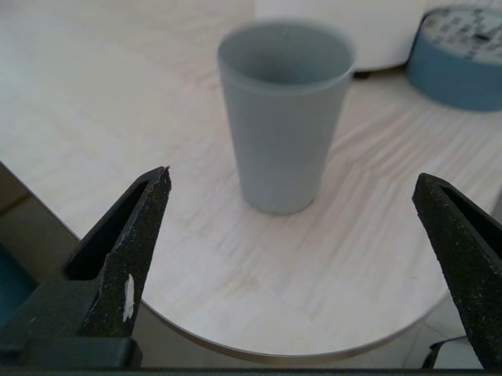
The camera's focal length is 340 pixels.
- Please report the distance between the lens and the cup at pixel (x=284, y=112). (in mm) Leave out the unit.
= 193
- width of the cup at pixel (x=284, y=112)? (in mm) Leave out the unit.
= 71
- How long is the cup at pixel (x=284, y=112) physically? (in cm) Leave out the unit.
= 13.4
